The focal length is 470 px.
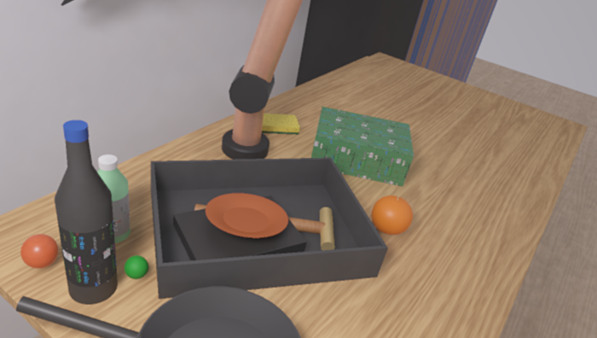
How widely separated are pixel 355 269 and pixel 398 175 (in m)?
0.368

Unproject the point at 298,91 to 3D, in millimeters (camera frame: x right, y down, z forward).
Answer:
(1, -252, 1555)

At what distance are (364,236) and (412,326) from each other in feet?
0.626

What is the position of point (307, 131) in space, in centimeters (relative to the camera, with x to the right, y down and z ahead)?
(2.5, -10.4, 133.2)

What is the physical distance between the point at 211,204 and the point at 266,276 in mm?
193

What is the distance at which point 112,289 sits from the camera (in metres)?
0.745

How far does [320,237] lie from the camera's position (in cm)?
95.6

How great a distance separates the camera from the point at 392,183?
3.842 feet

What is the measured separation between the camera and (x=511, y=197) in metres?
1.216

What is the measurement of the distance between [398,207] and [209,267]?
414mm

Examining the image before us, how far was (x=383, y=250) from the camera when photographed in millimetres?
853

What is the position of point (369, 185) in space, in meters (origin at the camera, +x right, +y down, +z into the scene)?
(0.172, 0.041, 1.153)

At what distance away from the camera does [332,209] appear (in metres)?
1.042

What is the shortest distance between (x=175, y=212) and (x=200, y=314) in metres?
0.269

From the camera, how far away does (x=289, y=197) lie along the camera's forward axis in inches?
41.43

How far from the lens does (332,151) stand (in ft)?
3.762

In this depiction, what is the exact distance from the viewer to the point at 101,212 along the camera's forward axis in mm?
650

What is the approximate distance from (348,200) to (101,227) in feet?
1.660
